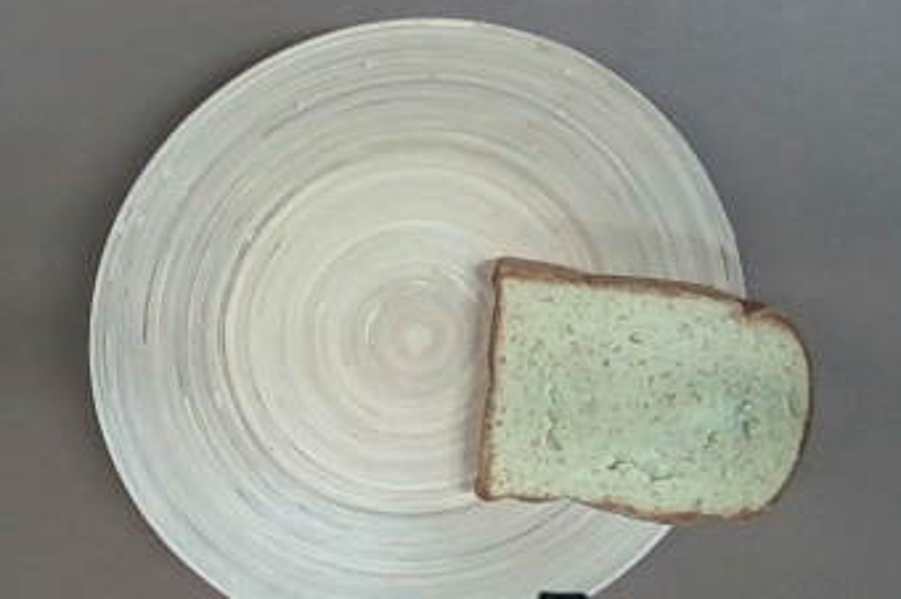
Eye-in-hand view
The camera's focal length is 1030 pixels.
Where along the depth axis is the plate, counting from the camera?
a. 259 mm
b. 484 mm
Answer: b
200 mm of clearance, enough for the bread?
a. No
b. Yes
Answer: b
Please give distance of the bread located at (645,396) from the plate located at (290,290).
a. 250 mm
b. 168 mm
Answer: b
